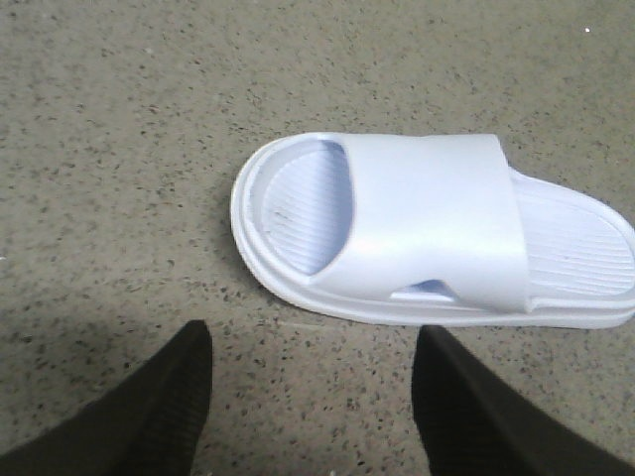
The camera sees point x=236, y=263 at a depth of two hundred twenty-six millimetres.
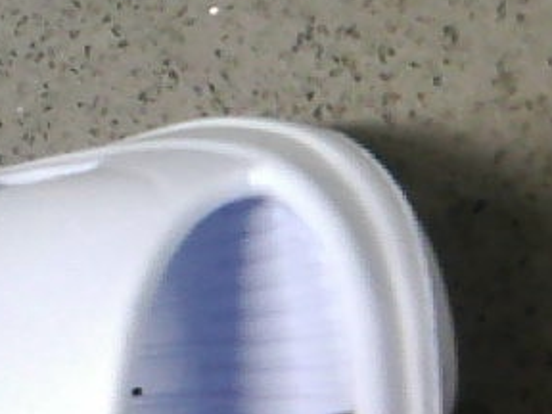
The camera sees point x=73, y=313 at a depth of one hundred thirty-nine millimetres.
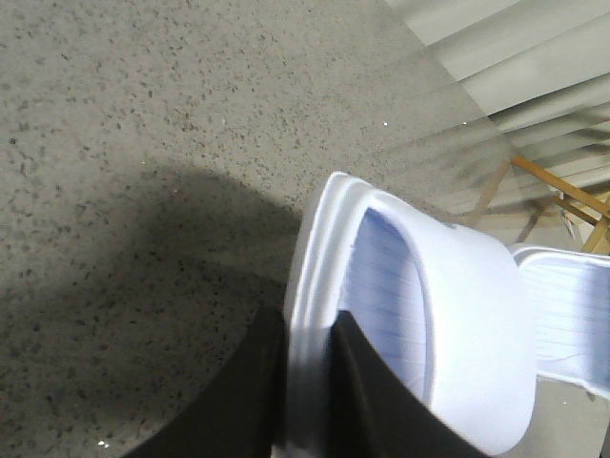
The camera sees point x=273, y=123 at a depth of two hundred seventy-four millimetres.
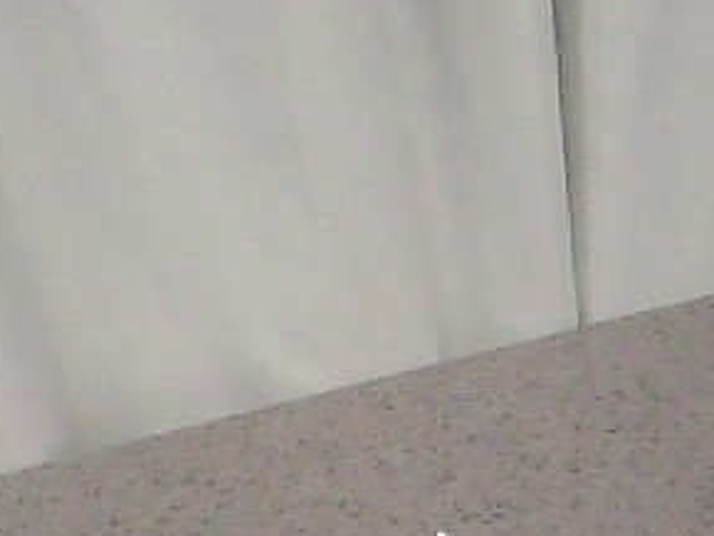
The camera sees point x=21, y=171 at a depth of four hundred ninety-six millimetres.
